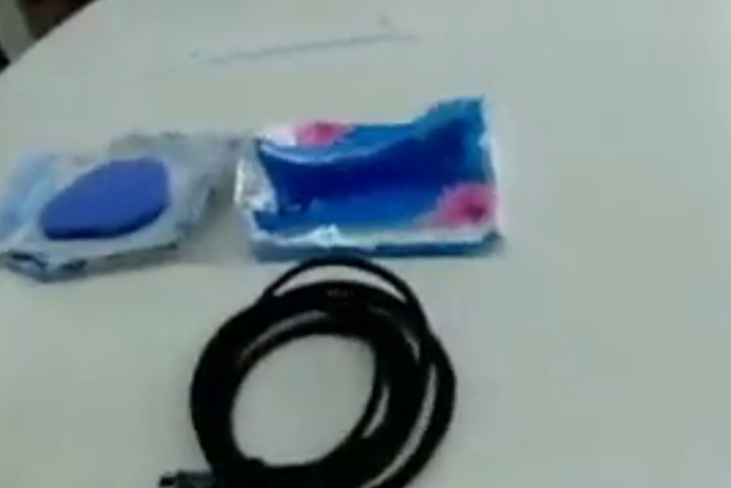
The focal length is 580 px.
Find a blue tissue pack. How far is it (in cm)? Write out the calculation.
Pixel: (321, 187)
Edge pixels: (240, 205), (495, 172)
Size in the image = √((495 − 240)² + (205 − 172)²) = 257 px
Actual size ≈ 13.5 cm
Distance from the camera = focal length × actual size / size in the image = 580 × 13.5 / 257 = 30.5 cm
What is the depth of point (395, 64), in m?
0.42
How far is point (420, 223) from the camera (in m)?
0.28
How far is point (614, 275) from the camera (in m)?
0.23
